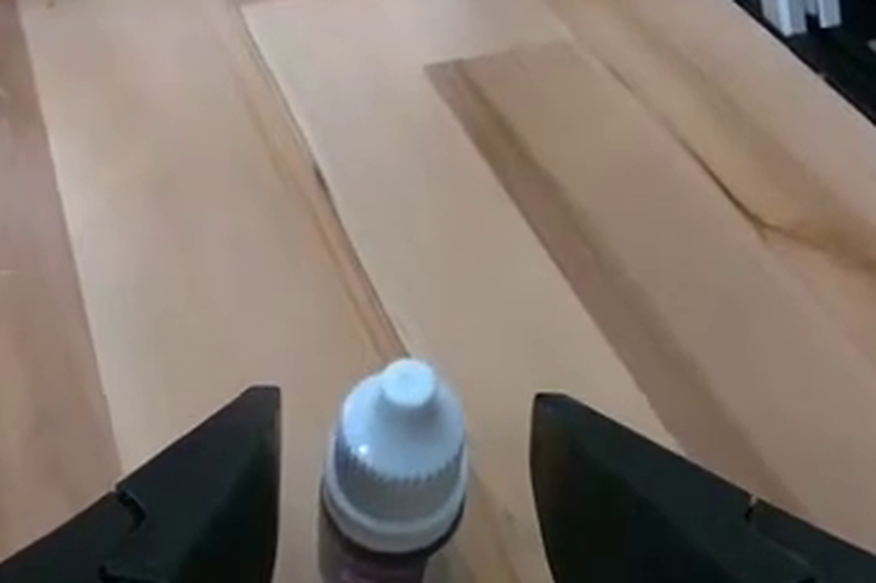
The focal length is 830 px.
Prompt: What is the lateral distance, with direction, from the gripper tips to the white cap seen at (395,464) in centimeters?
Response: 0.5 cm left.

